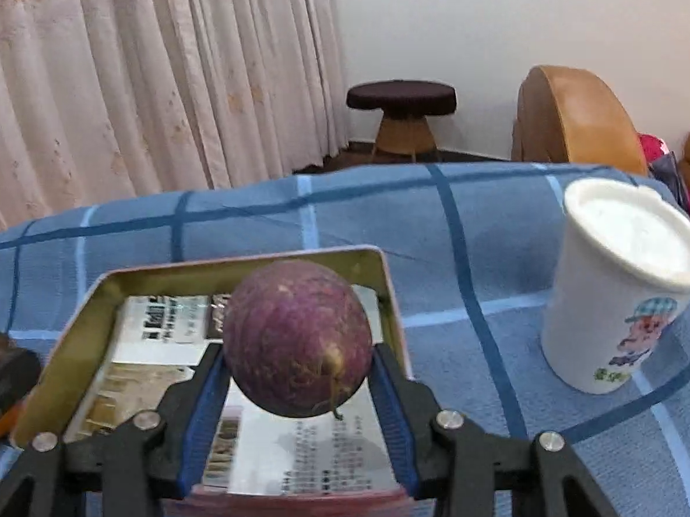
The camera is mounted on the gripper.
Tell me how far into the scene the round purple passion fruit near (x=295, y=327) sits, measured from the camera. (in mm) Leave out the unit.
91

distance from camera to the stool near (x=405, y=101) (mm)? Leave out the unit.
1626

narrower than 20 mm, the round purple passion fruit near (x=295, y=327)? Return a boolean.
False

